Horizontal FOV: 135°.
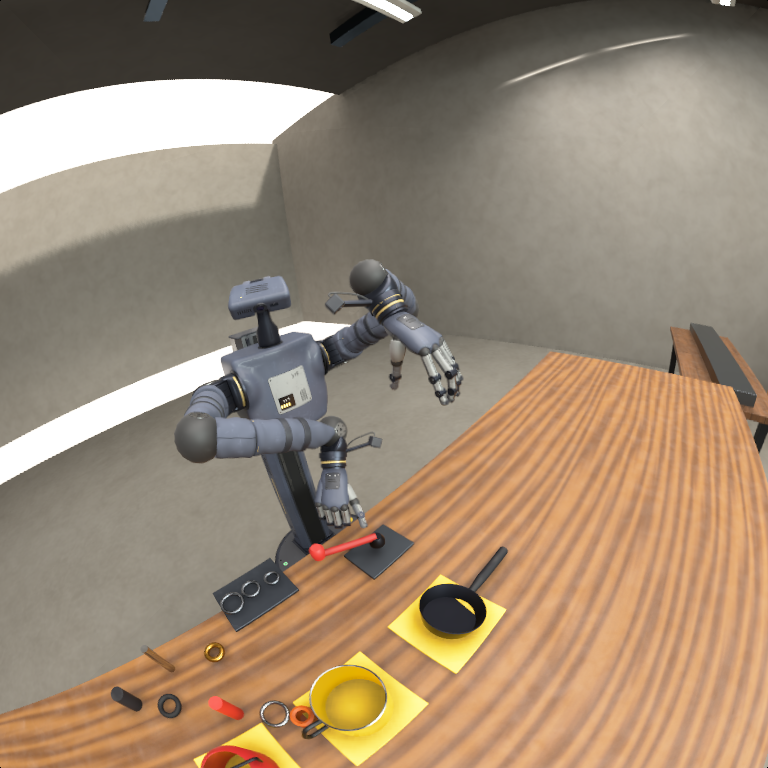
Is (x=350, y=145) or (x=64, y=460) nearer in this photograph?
(x=64, y=460)

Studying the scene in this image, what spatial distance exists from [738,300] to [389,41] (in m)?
5.96

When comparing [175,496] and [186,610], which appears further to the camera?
[175,496]

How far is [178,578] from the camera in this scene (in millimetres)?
1435

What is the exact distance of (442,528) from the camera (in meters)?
0.71

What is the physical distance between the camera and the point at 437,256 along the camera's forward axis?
16.293ft

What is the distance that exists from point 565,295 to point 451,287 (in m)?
1.86

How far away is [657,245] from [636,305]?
814 millimetres

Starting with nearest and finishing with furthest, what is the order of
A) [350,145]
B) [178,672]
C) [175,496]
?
[178,672], [175,496], [350,145]

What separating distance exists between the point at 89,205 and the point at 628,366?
333.38 inches

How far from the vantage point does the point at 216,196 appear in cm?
599.4

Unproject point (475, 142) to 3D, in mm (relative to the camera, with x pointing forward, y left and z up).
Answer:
(3671, -1312, 3462)

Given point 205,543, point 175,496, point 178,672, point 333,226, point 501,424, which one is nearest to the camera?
point 178,672

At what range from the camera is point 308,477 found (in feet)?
4.23

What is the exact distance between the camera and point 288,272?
785.8cm

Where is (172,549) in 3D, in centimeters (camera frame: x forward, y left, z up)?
(164.9, 139.5, -109.1)

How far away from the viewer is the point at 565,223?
132.91 inches

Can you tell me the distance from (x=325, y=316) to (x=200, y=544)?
21.622ft

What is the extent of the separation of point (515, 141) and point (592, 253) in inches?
71.91

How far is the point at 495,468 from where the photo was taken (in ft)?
2.91

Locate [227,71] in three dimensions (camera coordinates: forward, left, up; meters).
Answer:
(3.014, 2.458, 4.908)

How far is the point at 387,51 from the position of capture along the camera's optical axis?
10.945 ft
